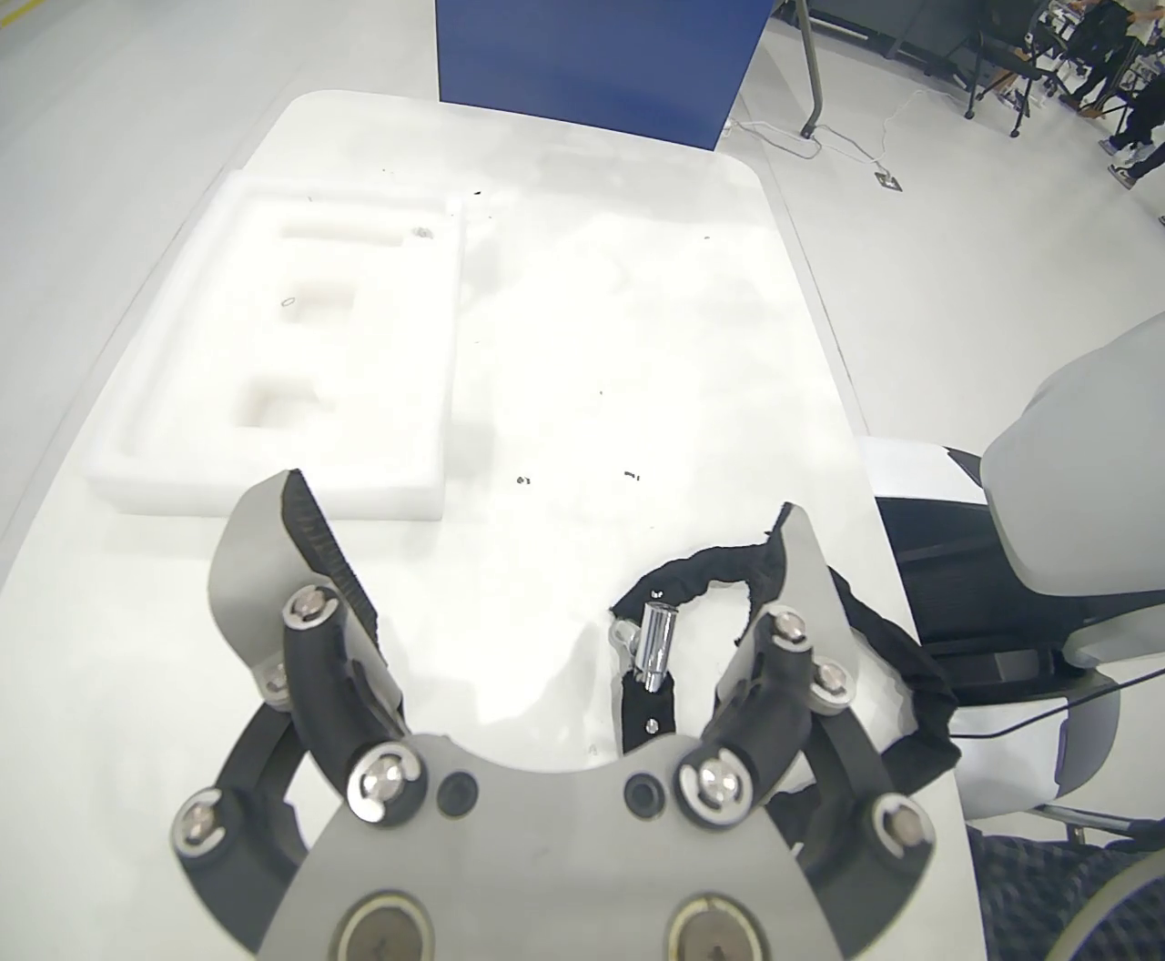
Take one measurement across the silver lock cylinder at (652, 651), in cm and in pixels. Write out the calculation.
Physical span ≈ 4.8 cm
Edges: (645, 689), (663, 602)
Span in pixels = sqrt((663 - 645)^2 + (689 - 602)^2) = 89 px
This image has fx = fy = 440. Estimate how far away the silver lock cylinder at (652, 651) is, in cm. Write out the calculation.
Distance from the camera = focal length * physical span / span in pixels = 440 * 4.8 / 89 = 23.7 cm
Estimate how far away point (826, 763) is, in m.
0.075
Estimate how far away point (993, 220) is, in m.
2.077
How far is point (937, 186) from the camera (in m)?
2.129
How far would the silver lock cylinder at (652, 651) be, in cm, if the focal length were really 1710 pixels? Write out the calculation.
Distance from the camera = focal length * physical span / span in pixels = 1710 * 4.8 / 89 = 92.2 cm
